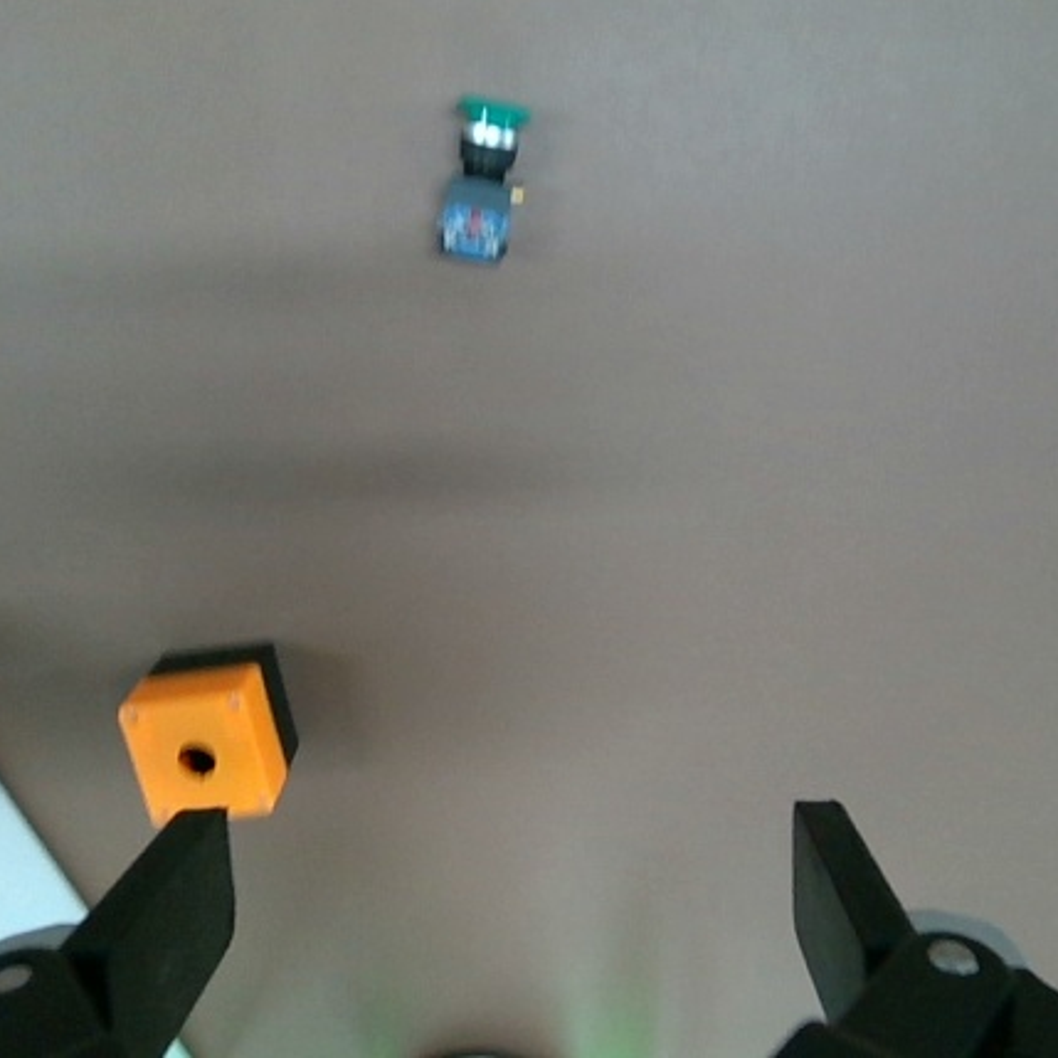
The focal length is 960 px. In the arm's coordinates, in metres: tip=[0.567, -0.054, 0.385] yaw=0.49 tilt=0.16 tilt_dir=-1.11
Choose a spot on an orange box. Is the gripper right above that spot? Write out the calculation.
Orange box: at (200, 726)
Spot straight below the gripper: (552, 383)
Error right in the image ≈ -0.198 m
Error up in the image ≈ -0.181 m
Image right, in the arm's axes = (cos(yaw), sin(yaw)) = (cos(0.49), sin(0.49)) = (0.882, 0.471)
Image up, in the arm's axes = (-sin(yaw), cos(yaw)) = (-0.471, 0.882)
Move = error right · image right + error up · image up = -0.198 · (0.882, 0.471) + (-0.181) · (-0.471, 0.882) = (-0.089, -0.253) m
Goal = tip + move = (0.567, -0.054) + (-0.089, -0.253) = (0.478, -0.307) m
Length of the move = √((-0.089)² + (-0.253)²) = 0.268 m
Lined up (within 0.02 m)? 0.268 ≥ 0.02, so no
